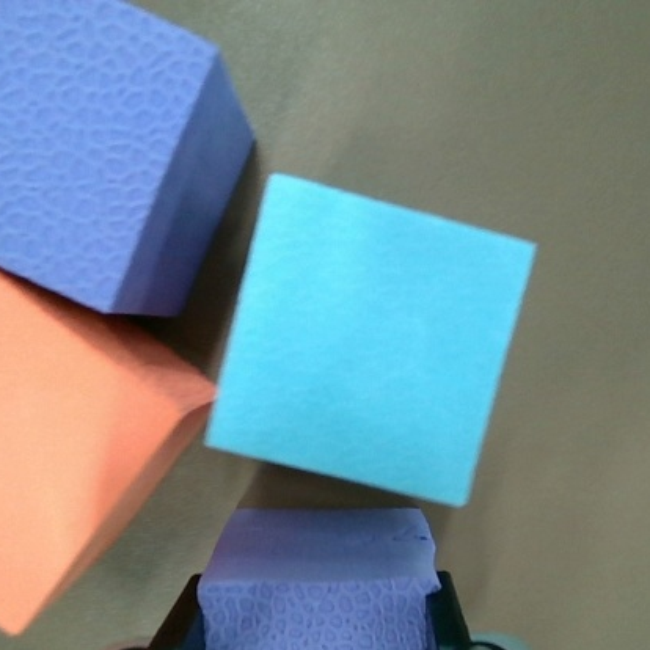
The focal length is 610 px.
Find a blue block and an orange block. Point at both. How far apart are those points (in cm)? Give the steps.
Blue block: pixel (376, 317), depth ≈ 13.0 cm
Orange block: pixel (22, 416), depth ≈ 12.9 cm
Difference across the image ≈ 7.8 cm
Depth difference = 13.0 - 12.9 = 0.1 cm
Straight-line distance = √(difference across the image² + depth difference²) = √(7.8² + 0.1²) = 7.8 cm
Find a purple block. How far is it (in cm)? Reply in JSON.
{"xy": [65, 140], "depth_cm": 12.4}
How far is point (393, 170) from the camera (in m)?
0.19
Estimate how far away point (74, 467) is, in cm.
13.1
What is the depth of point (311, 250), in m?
0.13
